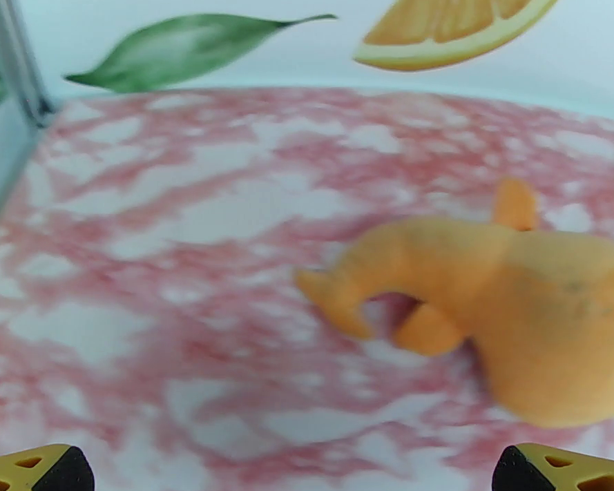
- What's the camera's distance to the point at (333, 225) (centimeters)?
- About 34.2 cm.
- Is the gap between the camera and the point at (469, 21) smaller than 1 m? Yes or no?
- Yes.
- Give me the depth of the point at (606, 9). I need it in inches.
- About 14.8 in.
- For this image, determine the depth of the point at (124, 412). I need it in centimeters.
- About 25.0 cm.
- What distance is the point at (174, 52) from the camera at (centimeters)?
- About 46.0 cm.
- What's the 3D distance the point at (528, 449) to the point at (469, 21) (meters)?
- About 0.448 m.
